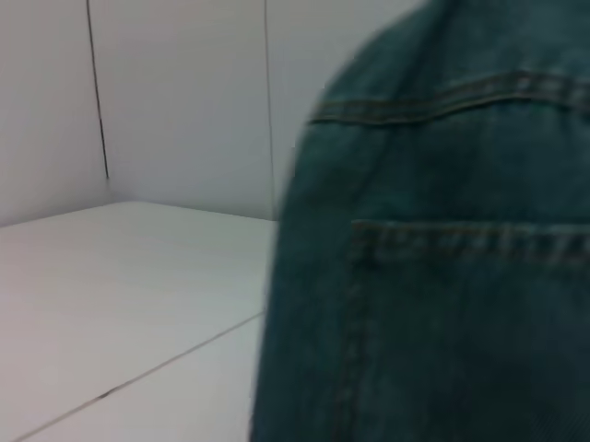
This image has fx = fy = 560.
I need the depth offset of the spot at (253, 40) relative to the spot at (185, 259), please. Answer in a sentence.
The depth offset of the spot at (253, 40) relative to the spot at (185, 259) is 16.9 cm.
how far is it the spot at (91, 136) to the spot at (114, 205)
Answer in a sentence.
The direct distance between the spot at (91, 136) and the spot at (114, 205) works out to 13.6 cm.
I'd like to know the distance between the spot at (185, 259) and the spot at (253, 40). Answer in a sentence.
Measured point to point, the spot at (185, 259) and the spot at (253, 40) are 37.8 cm apart.
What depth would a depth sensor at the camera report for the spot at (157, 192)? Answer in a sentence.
In this image, the depth of the spot at (157, 192) is roughly 106.0 cm.
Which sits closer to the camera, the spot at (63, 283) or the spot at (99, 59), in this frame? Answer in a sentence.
Comparing the spot at (63, 283) with the spot at (99, 59), the nearer to the camera is the spot at (63, 283).
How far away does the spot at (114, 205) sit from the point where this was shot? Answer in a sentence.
The z-distance from the camera to the spot at (114, 205) is 106.2 cm.
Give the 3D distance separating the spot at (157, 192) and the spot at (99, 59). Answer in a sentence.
The direct distance between the spot at (157, 192) and the spot at (99, 59) works out to 27.1 cm.
